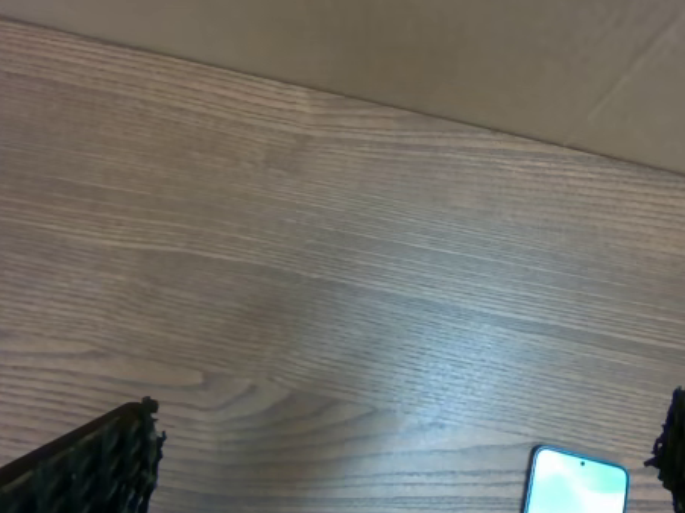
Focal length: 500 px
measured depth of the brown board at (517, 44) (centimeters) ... 33.3
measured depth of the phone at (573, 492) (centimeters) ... 35.3
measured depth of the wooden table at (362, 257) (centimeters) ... 40.7
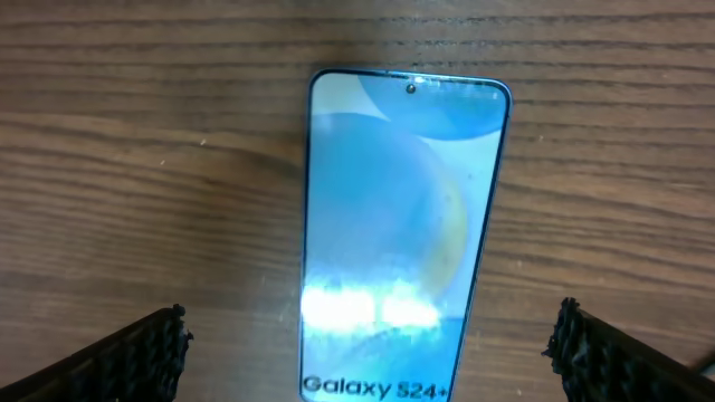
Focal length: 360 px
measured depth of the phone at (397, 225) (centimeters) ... 14.8
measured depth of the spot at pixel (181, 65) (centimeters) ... 13.6
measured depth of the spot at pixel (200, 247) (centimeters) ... 16.0
